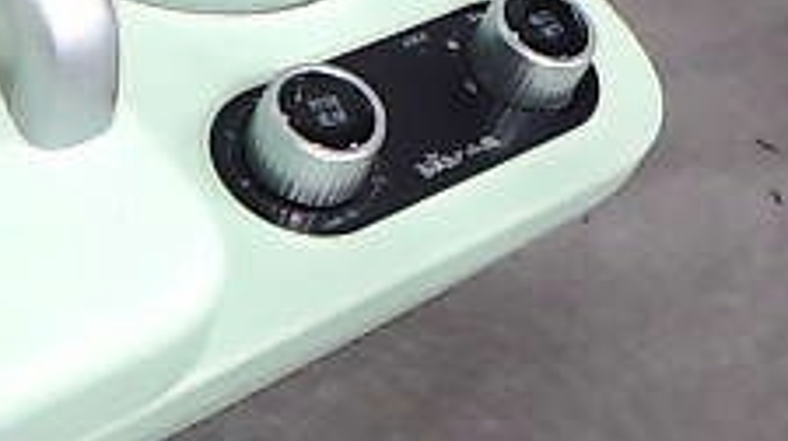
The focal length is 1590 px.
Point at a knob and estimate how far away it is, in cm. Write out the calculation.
Location: (316, 117)
Edges: (256, 106), (371, 163)
Apparent span = √((371 - 256)² + (163 - 106)²) = 128 px
True span ≈ 3.3 cm
Distance from the camera = focal length × true span / apparent span = 1590 × 3.3 / 128 = 41.0 cm
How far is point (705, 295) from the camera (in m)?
0.51
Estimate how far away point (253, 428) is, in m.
0.43
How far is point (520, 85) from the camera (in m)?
0.45
